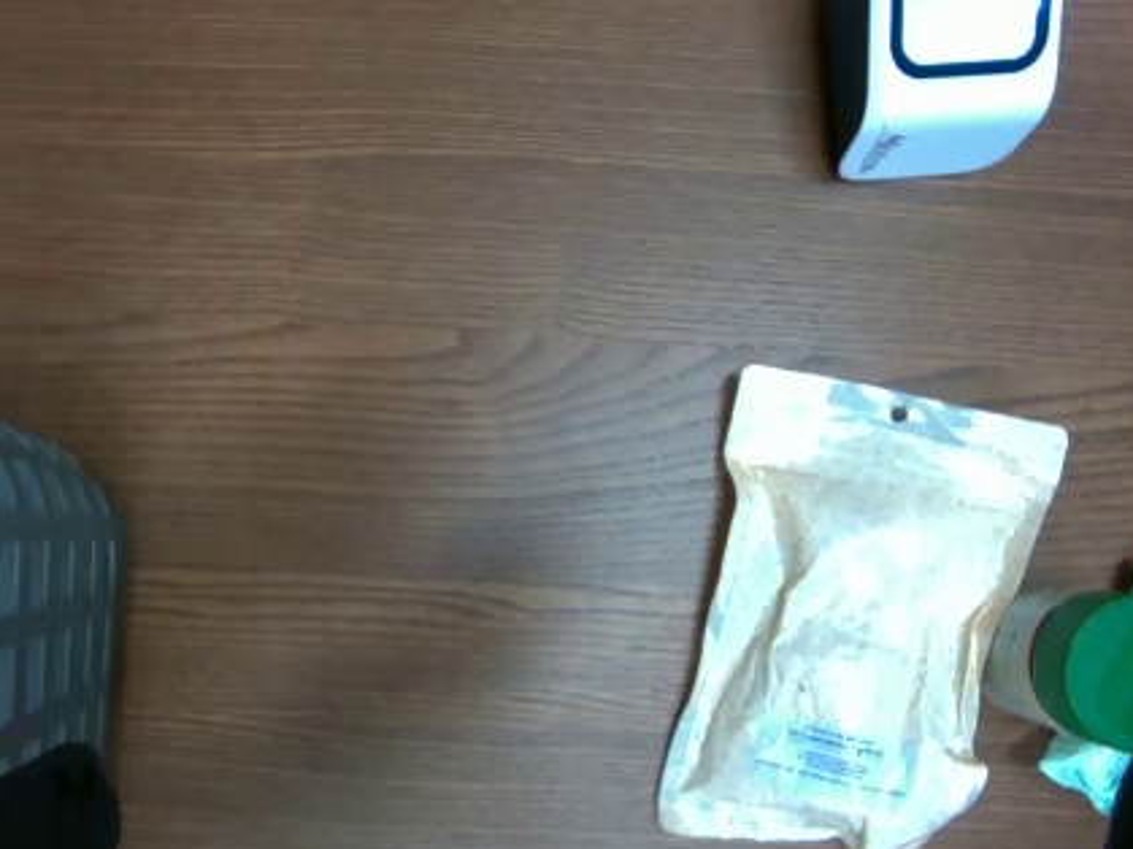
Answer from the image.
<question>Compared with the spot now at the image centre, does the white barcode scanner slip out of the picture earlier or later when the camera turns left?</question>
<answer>earlier</answer>
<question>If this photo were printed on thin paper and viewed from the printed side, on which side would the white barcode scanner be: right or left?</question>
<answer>right</answer>
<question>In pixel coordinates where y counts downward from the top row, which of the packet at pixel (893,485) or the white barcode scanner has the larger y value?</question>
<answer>the packet</answer>
